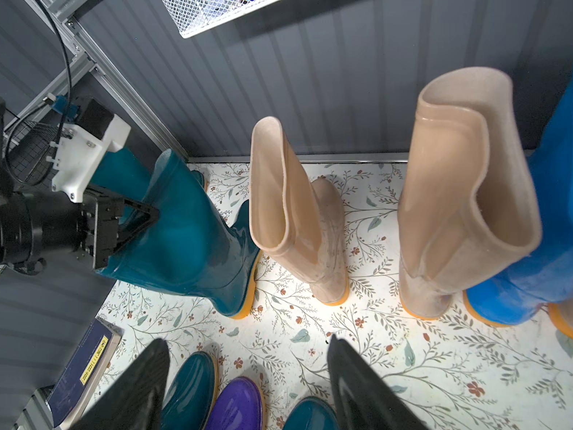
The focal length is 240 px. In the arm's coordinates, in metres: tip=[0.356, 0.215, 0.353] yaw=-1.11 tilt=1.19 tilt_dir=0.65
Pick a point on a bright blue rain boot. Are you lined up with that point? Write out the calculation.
Bright blue rain boot: pixel (193, 257)
Going straight down, the gripper lands at: (359, 407)
Offset right in the image ≈ -0.153 m
Offset up in the image ≈ 0.144 m
Image right, in the arm's axes = (cos(yaw), sin(yaw)) = (cos(-1.11), sin(-1.11)) = (0.445, -0.896)
Image up, in the arm's axes = (-sin(yaw), cos(yaw)) = (0.896, 0.445)
Move = offset right * image right + offset up * image up = -0.153 * (0.445, -0.896) + 0.144 * (0.896, 0.445) = (0.061, 0.201) m
New position = tip + move = (0.356, 0.215) + (0.061, 0.201) = (0.417, 0.416) m
Length of the move = sqrt(0.061^2 + 0.201^2) = 0.210 m
Lined up (within 0.02 m)? 0.210 >= 0.02, so no
